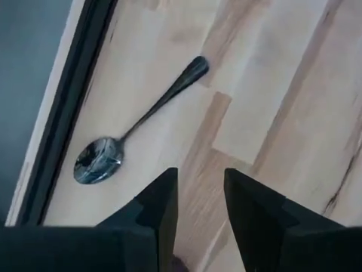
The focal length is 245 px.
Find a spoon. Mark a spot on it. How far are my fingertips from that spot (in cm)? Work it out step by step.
Where the fingertips would meet: at (205, 180), depth ~ 11.0 cm
Spoon: at (137, 124), depth ~ 23.6 cm
Forward = object depth - fingertip depth = 23.6 - 11.0 = 12.6 cm
Right of the fingertips ~ -5.4 cm
Down from the fingertips ~ -3.2 cm
Straight-line distance = sqrt(forward**2 + right**2 + down**2) = sqrt(12.6**2 + (-5.4)**2 + (-3.2)**2) = 14.1 cm
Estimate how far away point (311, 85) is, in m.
0.213
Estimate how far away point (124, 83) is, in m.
0.235
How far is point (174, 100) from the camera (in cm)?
23.0
